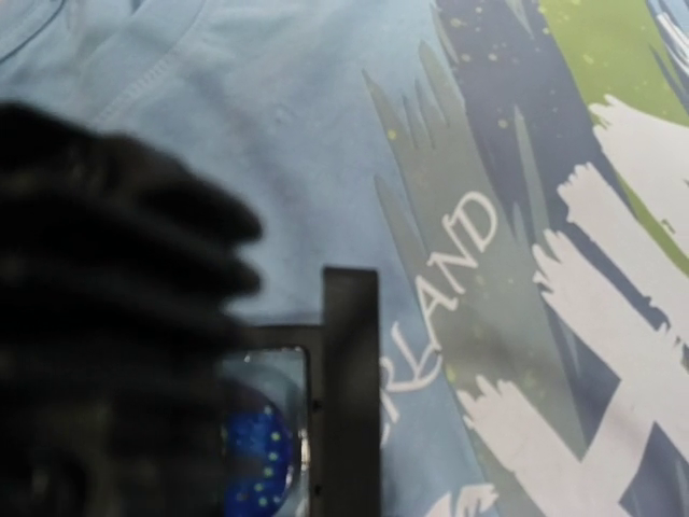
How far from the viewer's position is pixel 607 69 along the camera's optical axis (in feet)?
0.596

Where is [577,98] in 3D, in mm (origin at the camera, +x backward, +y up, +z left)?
(-179, 56, -83)

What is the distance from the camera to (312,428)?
0.150 metres

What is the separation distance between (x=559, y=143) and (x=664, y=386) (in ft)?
0.285

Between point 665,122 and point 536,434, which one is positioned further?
point 665,122

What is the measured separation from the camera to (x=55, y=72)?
0.179 metres

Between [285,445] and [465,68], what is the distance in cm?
13.6

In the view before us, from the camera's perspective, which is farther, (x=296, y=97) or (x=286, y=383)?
(x=296, y=97)

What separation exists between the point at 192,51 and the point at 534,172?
0.404 ft

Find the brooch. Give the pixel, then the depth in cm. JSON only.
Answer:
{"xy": [253, 458], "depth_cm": 14.3}

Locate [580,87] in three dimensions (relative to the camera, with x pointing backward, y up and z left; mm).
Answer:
(-180, 61, -85)

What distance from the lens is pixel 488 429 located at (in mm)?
157

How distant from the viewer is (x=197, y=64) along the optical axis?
179 mm

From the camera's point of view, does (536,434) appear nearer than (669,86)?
Yes

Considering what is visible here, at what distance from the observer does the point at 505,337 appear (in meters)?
0.162

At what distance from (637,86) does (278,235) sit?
140 mm

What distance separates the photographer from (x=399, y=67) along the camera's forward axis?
18.2 cm

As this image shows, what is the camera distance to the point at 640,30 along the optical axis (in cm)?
18.5

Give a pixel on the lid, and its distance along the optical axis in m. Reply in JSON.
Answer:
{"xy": [352, 397], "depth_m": 0.089}
